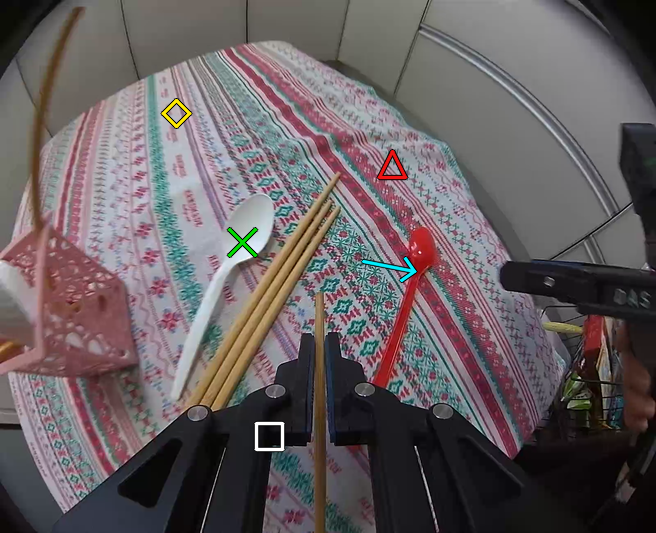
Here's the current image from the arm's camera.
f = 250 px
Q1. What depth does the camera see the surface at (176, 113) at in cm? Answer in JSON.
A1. {"estimate_cm": 24.6}

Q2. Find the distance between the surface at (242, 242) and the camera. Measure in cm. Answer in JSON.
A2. {"estimate_cm": 17.7}

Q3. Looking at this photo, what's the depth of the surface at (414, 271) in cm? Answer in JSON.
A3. {"estimate_cm": 19.8}

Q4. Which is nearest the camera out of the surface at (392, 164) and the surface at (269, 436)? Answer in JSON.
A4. {"estimate": "surface at (269, 436)"}

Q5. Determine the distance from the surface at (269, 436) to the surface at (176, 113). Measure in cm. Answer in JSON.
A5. {"estimate_cm": 37.1}

